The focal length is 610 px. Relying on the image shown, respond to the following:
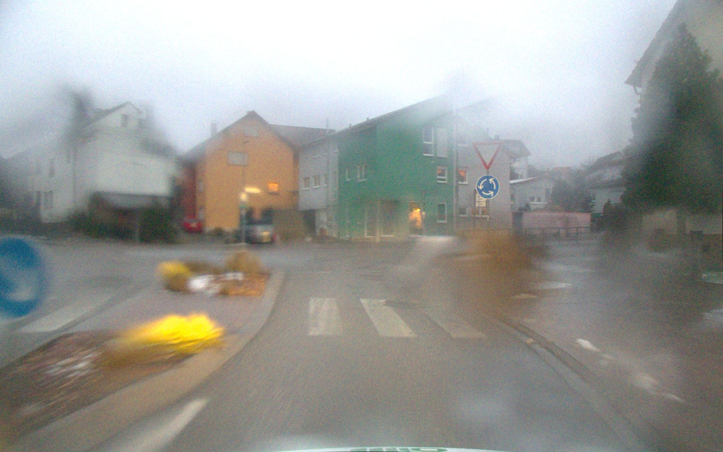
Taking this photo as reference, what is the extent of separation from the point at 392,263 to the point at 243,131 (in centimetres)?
3848

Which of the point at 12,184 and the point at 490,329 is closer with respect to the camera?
the point at 490,329

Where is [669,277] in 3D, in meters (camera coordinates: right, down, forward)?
(7.84, 1.36, 15.79)

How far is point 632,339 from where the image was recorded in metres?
7.83

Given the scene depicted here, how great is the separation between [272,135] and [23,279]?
185ft

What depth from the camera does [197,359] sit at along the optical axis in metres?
6.36

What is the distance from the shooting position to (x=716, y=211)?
59.9 feet

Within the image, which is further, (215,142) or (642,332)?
(215,142)

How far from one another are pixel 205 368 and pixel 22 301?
2.07 metres

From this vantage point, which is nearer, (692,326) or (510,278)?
(692,326)

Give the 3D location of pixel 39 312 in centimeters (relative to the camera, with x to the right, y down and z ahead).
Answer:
(-235, 62, 436)

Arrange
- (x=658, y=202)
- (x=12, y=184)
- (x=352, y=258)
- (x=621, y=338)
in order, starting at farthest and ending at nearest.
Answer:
1. (x=12, y=184)
2. (x=352, y=258)
3. (x=658, y=202)
4. (x=621, y=338)

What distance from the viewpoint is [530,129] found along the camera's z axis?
1535cm

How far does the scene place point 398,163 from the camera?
44.1m

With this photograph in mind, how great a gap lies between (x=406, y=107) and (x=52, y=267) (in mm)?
41156

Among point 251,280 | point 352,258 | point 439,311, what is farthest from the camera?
point 352,258

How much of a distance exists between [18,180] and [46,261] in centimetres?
5567

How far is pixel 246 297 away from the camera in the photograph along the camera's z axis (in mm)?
12271

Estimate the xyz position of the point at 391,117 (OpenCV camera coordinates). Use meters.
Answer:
(1.71, -7.21, 43.79)

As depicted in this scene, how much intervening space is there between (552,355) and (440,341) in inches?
56.3

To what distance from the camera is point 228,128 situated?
57375mm

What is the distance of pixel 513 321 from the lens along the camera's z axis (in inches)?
376

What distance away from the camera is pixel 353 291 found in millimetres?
13660
